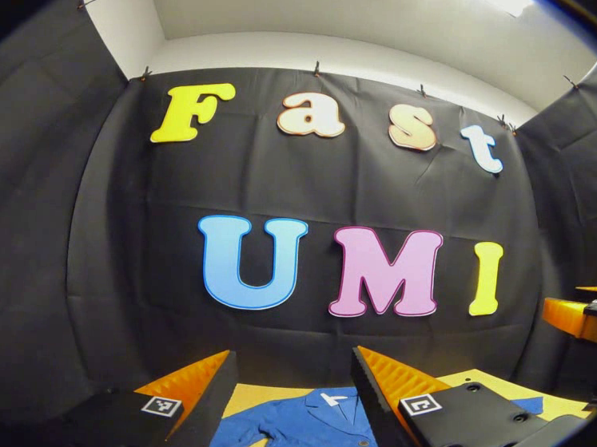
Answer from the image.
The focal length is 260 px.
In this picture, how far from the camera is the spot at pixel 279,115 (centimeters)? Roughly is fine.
73
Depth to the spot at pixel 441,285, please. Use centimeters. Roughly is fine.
64
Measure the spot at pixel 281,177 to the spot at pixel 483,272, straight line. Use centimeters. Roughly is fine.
69
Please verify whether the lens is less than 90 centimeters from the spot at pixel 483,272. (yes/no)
yes
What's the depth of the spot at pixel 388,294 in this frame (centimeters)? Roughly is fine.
66
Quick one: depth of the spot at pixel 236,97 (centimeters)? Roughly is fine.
74
